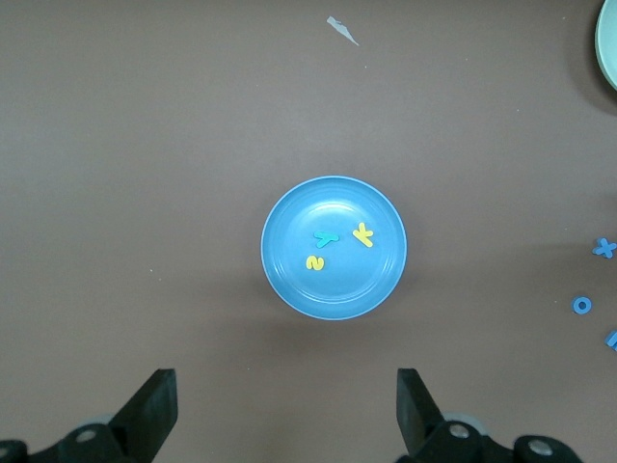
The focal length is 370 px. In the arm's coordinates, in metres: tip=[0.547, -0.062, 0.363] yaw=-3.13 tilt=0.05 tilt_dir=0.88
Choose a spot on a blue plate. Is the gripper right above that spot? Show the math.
Blue plate: at (333, 238)
Where the gripper would land: (313, 246)
Gap right in the picture ≈ 0.027 m
Gap up in the picture ≈ 0.011 m
Picture right, in the arm's axes = (cos(yaw), sin(yaw)) = (cos(-3.13), sin(-3.13)) = (-1.000, -0.012)
Picture up, in the arm's axes = (-sin(yaw), cos(yaw)) = (0.012, -1.000)
Move = gap right × picture right + gap up × picture up = 0.027 × (-1.000, -0.012) + 0.011 × (0.012, -1.000) = (-0.027, -0.011) m
Goal = tip + move = (0.547, -0.062) + (-0.027, -0.011) = (0.520, -0.073) m
Length of the move = √((-0.027)² + (-0.011)²) = 0.029 m
Lined up (within 0.02 m)? 0.029 ≥ 0.02, so no
